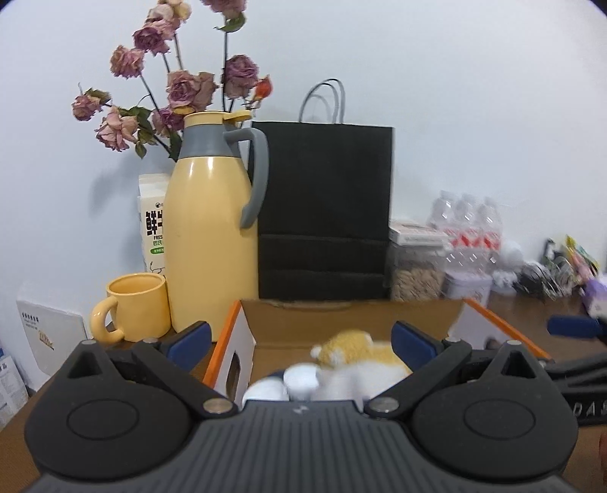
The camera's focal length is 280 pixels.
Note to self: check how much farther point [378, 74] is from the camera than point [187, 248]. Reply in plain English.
Looks like 17.9 centimeters.
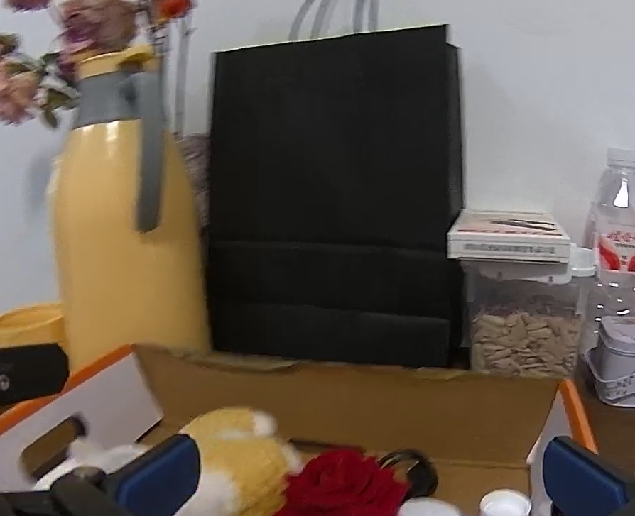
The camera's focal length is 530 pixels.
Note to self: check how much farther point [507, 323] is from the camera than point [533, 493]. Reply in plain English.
Looks like 15.0 centimeters.
